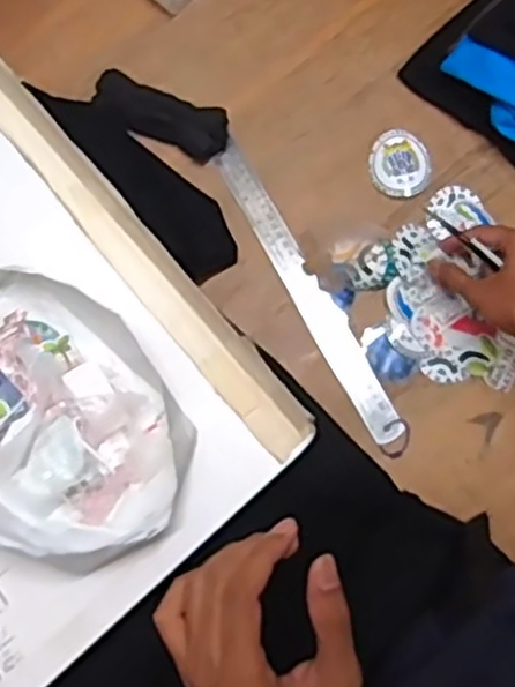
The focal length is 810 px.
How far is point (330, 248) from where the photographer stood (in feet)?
2.423

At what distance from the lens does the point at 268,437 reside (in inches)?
22.07

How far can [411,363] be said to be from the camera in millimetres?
726

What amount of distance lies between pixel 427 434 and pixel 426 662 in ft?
0.776

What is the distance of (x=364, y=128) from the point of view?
756mm

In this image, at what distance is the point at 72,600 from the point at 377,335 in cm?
33.6

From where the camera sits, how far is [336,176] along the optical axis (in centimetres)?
75.2

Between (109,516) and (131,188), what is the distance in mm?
326

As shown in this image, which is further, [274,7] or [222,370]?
[274,7]

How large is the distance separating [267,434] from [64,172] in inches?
9.38

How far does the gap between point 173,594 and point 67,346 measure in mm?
181

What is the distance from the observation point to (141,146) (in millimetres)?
749

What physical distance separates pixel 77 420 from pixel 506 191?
445 millimetres

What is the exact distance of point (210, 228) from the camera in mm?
747

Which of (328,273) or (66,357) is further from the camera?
(328,273)

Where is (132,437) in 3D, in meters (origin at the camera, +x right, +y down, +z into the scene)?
(-0.083, 0.061, 0.552)

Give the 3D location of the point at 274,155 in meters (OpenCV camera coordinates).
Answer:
(0.016, -0.176, 0.748)

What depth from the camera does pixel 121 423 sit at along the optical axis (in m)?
0.553

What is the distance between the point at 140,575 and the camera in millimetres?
543

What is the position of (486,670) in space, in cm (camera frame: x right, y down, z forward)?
(12.5, 17.6, 45.7)

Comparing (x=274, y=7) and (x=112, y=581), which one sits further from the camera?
(x=274, y=7)
